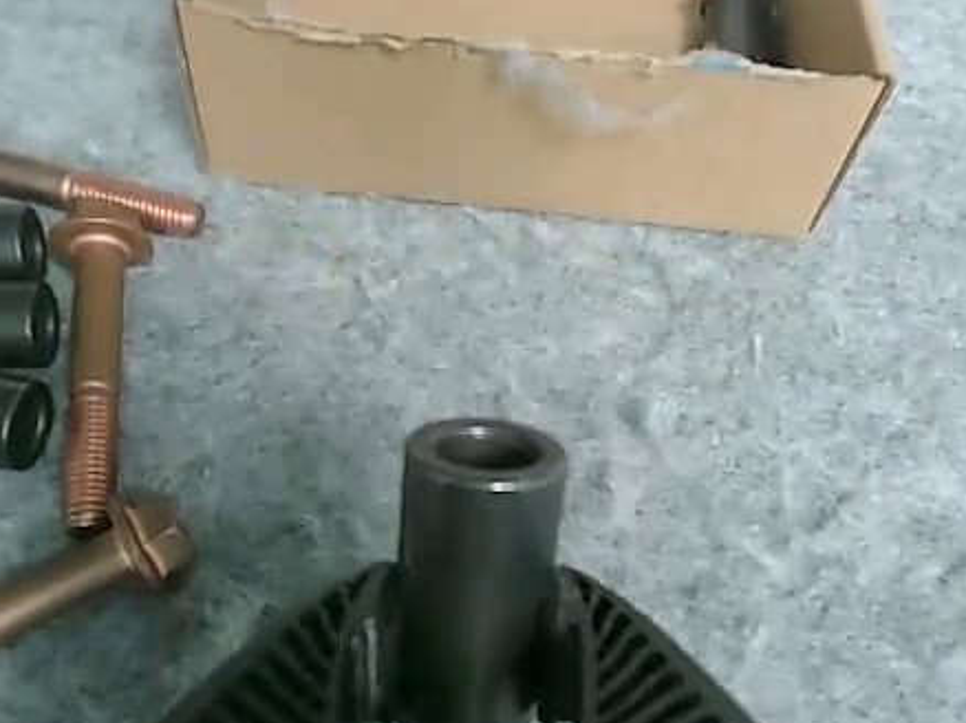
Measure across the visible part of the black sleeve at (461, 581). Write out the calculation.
Physical size ≈ 1.8 cm
Endpoints: (402, 576), (551, 589)
Size in pixels = √((551 − 402)² + (589 − 576)²) = 150 px
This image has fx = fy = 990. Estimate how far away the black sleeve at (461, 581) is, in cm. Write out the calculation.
Depth = focal length × physical size ÷ size in pixels = 990 × 1.8 ÷ 150 = 11.9 cm
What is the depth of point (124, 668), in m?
0.18
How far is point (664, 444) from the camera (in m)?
0.22
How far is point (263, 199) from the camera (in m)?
0.24
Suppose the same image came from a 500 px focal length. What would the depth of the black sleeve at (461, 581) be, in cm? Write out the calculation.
Depth = focal length × physical size ÷ size in pixels = 500 × 1.8 ÷ 150 = 6.0 cm
